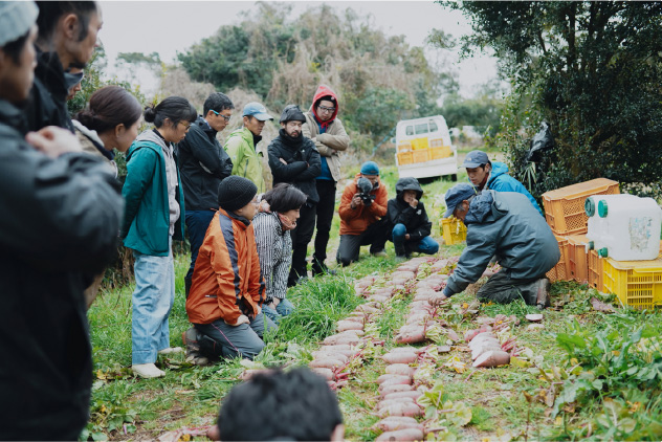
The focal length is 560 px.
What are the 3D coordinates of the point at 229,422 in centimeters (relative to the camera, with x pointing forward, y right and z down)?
(130, -23, 47)

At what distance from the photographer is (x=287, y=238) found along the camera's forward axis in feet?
15.7

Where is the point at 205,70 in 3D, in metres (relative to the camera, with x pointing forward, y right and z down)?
(20.12, -4.50, -5.40)

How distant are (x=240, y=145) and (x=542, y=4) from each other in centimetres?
358

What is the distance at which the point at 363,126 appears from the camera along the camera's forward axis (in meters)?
21.5

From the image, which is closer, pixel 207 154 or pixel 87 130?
pixel 87 130

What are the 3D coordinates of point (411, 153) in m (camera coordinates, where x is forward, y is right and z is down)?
(13.20, 1.89, -1.59)

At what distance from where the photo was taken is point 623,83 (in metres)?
5.84

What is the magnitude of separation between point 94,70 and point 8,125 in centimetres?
607

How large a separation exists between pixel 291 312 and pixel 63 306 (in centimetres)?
320

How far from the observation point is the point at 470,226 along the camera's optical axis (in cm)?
458

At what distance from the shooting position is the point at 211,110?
16.0ft

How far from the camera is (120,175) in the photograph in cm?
654

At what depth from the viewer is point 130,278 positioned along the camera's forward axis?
6734 millimetres

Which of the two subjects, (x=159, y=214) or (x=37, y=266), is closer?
(x=37, y=266)

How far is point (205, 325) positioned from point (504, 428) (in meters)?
2.14

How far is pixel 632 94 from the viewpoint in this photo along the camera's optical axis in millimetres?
5727

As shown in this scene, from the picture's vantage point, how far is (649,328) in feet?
10.7

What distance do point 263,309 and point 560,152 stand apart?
12.6 feet

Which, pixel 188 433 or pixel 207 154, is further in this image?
pixel 207 154

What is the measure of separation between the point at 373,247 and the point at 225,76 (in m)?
14.7

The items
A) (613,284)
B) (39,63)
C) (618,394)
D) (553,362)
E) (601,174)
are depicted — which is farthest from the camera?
(601,174)

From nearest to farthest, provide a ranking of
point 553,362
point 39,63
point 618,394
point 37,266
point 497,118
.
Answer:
point 37,266
point 39,63
point 618,394
point 553,362
point 497,118
